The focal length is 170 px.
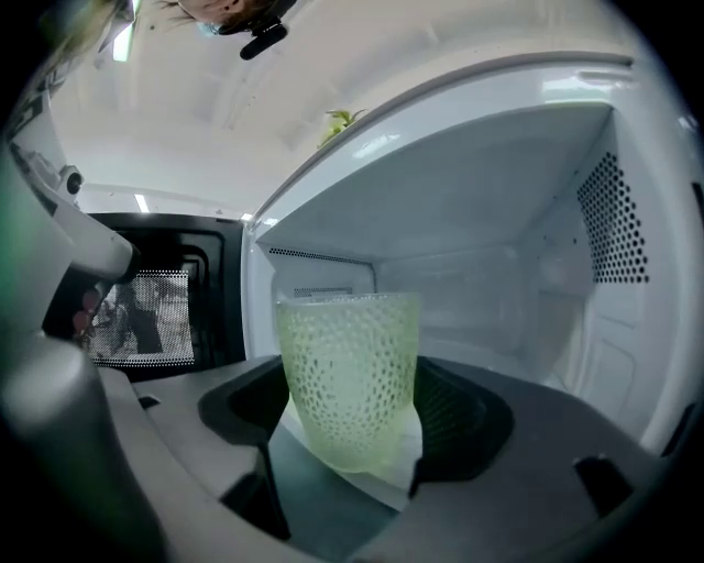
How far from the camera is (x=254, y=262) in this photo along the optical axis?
17.3 cm

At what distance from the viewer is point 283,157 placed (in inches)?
101.71

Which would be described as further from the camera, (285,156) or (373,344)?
(285,156)

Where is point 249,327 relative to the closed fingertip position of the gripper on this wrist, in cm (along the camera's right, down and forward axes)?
(-11.2, 0.4, 6.2)

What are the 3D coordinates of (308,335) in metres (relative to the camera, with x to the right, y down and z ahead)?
(-0.018, 0.024, 0.064)

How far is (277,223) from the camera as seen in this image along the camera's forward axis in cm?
13.9

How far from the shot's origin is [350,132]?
0.256 feet

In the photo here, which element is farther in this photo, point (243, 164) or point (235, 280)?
point (243, 164)

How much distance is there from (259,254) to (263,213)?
0.047 meters

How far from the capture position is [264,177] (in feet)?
8.109

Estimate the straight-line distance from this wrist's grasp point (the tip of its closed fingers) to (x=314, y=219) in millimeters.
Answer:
111

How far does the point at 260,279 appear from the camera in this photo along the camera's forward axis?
17.6 centimetres

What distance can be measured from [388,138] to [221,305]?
0.210 meters

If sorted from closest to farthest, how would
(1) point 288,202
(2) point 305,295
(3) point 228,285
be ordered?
1. (1) point 288,202
2. (3) point 228,285
3. (2) point 305,295

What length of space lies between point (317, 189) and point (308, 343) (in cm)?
9.2

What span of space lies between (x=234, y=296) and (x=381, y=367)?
7.00 inches

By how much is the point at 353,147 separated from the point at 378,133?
0.055ft

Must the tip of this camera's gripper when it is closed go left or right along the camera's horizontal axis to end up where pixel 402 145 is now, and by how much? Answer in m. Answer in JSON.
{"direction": "right", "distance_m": 0.029}

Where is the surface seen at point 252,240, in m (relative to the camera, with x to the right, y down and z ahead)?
(-0.117, -0.044, 0.174)

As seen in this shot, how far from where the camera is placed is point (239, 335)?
16.3 centimetres

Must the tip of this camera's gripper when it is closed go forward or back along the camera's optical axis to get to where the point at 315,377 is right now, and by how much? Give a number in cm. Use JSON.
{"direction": "back", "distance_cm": 4.6}

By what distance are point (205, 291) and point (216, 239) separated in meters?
0.060

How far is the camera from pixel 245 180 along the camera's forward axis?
2.254m

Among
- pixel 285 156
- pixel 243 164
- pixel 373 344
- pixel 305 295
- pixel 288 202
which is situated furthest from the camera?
pixel 285 156

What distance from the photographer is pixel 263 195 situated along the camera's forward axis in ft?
8.365

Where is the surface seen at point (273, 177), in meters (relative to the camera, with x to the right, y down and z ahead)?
(-1.440, -1.818, 2.584)

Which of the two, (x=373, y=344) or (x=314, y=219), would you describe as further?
(x=314, y=219)
